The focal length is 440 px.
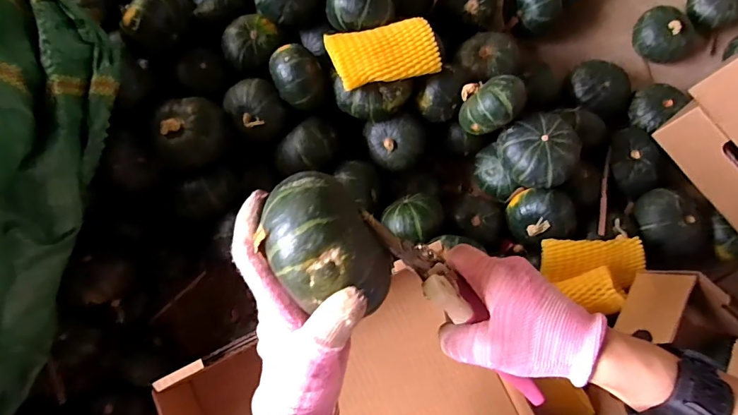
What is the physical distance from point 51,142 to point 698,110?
677 millimetres

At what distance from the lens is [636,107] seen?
0.600 metres

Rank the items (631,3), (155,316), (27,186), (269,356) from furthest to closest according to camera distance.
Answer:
(631,3) > (155,316) > (27,186) > (269,356)

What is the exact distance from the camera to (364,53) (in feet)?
1.599

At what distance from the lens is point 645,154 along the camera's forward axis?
56.9 cm

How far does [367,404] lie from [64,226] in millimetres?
356

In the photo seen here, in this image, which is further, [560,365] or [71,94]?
[71,94]

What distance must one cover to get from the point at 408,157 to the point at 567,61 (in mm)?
331

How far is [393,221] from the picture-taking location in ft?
1.673

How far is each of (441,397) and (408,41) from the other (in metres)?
0.389

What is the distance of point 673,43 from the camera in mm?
610

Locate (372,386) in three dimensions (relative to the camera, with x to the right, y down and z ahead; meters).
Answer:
(0.004, 0.186, 0.454)

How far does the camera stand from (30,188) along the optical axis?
0.405 metres

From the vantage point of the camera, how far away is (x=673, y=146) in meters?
0.536

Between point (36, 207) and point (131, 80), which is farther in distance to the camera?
point (131, 80)

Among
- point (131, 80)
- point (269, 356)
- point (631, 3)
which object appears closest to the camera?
point (269, 356)

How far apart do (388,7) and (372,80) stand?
96 millimetres

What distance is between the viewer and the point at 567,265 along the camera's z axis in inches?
20.04

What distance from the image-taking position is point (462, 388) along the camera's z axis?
0.442m

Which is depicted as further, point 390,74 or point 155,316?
point 155,316

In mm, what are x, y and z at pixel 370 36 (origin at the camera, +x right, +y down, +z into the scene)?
(1, -195, 497)

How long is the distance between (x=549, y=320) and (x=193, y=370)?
0.310 m

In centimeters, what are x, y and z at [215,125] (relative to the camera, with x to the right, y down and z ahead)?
(-17.7, -9.4, 50.4)
